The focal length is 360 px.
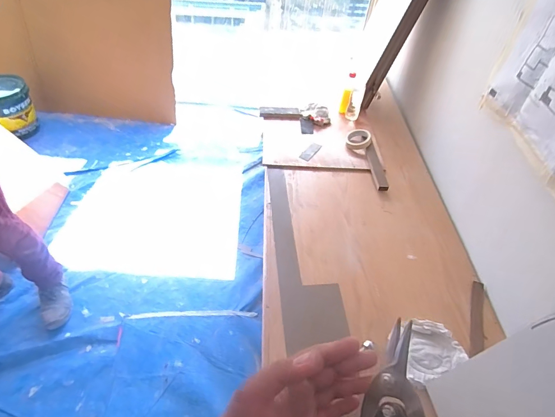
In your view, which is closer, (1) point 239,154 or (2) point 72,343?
(2) point 72,343

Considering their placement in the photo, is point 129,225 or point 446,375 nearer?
point 446,375

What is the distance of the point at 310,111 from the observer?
1547 millimetres

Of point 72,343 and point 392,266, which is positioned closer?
point 392,266

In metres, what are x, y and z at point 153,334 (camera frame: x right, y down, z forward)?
(-0.502, 0.505, 1.414)

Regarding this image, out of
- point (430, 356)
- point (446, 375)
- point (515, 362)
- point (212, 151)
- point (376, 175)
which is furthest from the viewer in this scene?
point (212, 151)

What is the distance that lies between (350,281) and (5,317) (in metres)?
1.427

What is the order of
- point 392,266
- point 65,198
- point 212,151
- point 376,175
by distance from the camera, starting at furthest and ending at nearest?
point 212,151 → point 65,198 → point 376,175 → point 392,266

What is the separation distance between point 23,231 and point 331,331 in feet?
3.522

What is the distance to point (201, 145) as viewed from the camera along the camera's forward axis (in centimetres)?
232.1

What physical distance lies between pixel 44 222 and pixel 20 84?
0.960 m

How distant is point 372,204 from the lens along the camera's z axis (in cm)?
120.2

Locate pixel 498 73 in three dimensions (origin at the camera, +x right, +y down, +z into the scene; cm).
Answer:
(59.4, -36.4, 99.8)

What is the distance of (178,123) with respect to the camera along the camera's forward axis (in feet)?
7.921

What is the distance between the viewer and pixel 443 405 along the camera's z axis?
29.44 inches

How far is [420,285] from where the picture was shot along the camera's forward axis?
39.41 inches

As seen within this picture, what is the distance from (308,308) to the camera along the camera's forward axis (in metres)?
0.927

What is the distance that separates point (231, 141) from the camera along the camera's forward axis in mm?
2409

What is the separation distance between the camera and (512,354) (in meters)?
0.658

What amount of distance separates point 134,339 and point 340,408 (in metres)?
1.267

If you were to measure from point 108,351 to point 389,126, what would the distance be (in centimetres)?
145.1

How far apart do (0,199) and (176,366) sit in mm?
840

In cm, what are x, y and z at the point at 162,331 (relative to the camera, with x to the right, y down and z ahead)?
(-46.8, 49.9, 142.4)
